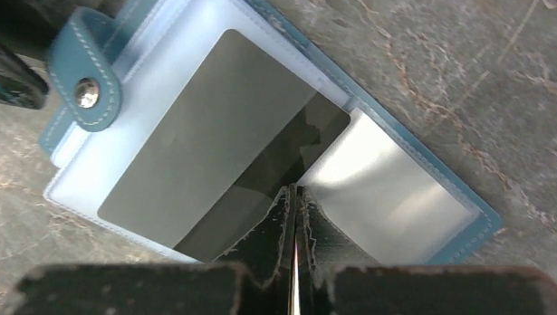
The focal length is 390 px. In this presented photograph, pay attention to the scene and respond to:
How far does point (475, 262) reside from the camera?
0.513 ft

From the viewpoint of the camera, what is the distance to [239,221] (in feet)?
0.52

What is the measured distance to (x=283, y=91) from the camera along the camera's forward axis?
0.14 metres

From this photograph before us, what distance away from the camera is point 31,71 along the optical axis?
0.13 meters

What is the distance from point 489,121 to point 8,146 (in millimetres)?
194

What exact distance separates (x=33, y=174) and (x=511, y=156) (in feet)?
0.64

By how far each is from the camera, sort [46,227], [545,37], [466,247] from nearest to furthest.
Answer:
1. [545,37]
2. [466,247]
3. [46,227]

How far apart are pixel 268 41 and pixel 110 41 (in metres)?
0.06

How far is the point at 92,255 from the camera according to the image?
0.18 metres

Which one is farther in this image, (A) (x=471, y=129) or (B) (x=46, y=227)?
(B) (x=46, y=227)

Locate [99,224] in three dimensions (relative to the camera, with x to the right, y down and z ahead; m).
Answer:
(-0.078, 0.030, 0.176)

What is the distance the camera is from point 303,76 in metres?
0.14

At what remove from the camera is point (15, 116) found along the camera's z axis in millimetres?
166

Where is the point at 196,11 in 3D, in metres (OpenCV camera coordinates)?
(-0.027, -0.050, 0.133)

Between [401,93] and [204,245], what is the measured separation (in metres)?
0.10

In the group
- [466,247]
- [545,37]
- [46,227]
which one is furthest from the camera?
[46,227]

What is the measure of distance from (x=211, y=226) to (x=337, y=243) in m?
0.08

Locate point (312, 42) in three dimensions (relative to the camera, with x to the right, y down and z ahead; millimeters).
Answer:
(13, -42, 140)

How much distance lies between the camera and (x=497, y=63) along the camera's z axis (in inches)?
5.23

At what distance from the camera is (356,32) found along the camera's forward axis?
137mm

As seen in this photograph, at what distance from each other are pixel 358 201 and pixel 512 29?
82 mm

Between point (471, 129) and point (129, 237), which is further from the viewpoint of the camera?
point (129, 237)
